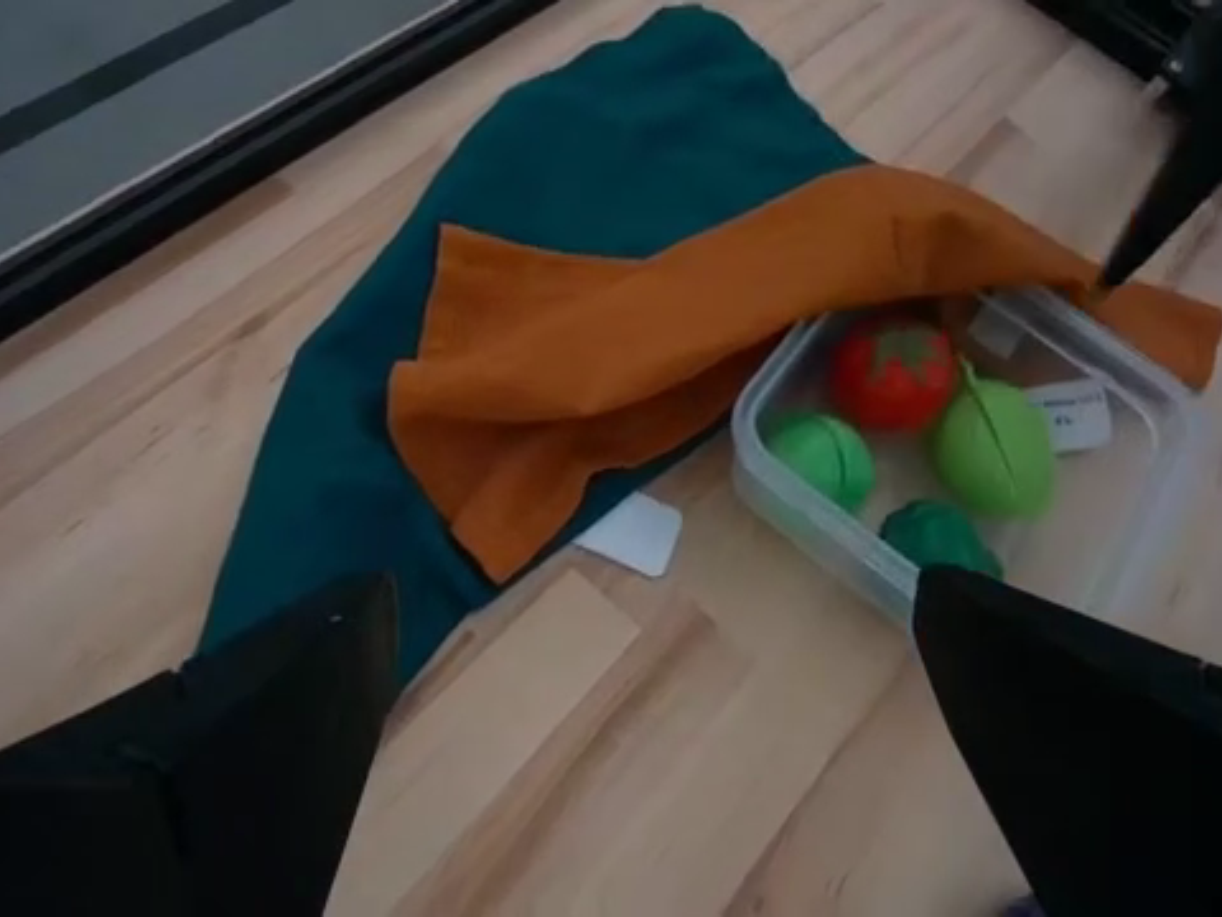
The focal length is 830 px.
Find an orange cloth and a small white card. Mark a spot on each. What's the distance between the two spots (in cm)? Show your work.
Orange cloth: at (589, 355), depth: about 36.0 cm
Small white card: at (635, 533), depth: about 37.2 cm
Gap in the image plane: about 8.1 cm
Depth gap = 37.2 - 36.0 = 1.2 cm
Distance = sqrt(gap in the image plane^2 + depth gap^2) = sqrt(8.1^2 + 1.2^2) = 8.2 cm
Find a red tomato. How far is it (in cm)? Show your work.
Pixel: (894, 380)
Edge pixels: (833, 375), (958, 375)
Size in the image = 958 - 833 = 125 px
True size: about 5.5 cm
Depth = focal length * true size / size in the image = 830 * 5.5 / 125 = 36.5 cm
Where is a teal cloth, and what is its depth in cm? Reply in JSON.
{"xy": [640, 143], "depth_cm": 46.3}
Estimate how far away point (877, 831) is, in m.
0.338
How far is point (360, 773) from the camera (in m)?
0.093
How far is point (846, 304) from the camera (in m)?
0.348
